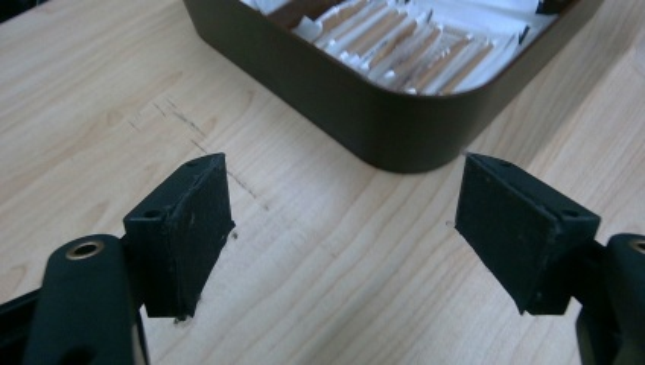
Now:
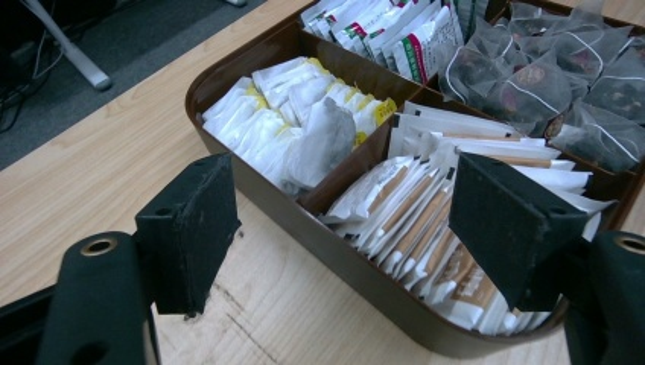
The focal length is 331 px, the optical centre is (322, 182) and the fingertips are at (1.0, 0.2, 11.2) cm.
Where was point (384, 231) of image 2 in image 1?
[335, 41]
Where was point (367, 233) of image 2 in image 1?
[322, 42]
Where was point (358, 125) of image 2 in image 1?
out of view
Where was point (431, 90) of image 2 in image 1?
out of view
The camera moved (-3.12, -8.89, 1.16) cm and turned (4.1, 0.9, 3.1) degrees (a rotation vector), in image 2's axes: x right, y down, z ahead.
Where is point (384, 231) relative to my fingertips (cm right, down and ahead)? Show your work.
Same point in image 1: (335, 41)
Lens distortion: small
With the camera's turn undone = (335, 41) rotated by (-4.1, -0.9, -3.1) degrees = (323, 68)
Parallax in y = 68 - 231 = -163 px
Pixels from centre = 68 - 182 = -114 px
Depth = (focal length × move down - pixels from centre × move ahead) / parallax = (331 × (-8.89) - (-114) × 1.16) / (-163) = (-2942.59 - (-132.24)) / (-163) = -2810.35 / (-163) = 17.2 cm
Right of the camera = (x - centre x) × depth / focal length = (384 - 322) × 17.2 / 331 = 3.2 cm
Down from the camera = (y - centre y) × depth / focal length = (231 - 182) × 17.2 / 331 = 2.5 cm
Offset = (right, down, depth) - fingertips = (3.2, 2.5, 17.2) - (1.0, 0.2, 11.2) = (2.2, 2.3, 6.0) cm
If I closed now, would that point be between the fingertips? no
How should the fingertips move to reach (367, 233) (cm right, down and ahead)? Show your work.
Same point in image 1: (322, 42)
Lens distortion: small
With the camera's turn undone = (322, 42) rotated by (-4.1, -0.9, -3.1) degrees = (310, 69)
Parallax in y = 69 - 233 = -164 px
Pixels from centre = 69 - 182 = -113 px
Depth = (focal length × move down - pixels from centre × move ahead) / parallax = (331 × (-8.89) - (-113) × 1.16) / (-164) = (-2942.59 - (-131.08)) / (-164) = -2811.51 / (-164) = 17.1 cm
Right of the camera = (x - centre x) × depth / focal length = (367 - 322) × 17.1 / 331 = 2.3 cm
Down from the camera = (y - centre y) × depth / focal length = (233 - 182) × 17.1 / 331 = 2.6 cm
Offset = (right, down, depth) - fingertips = (2.3, 2.6, 17.1) - (1.0, 0.2, 11.2) = (1.3, 2.4, 5.9) cm
If I closed now, would that point be between the fingertips? no
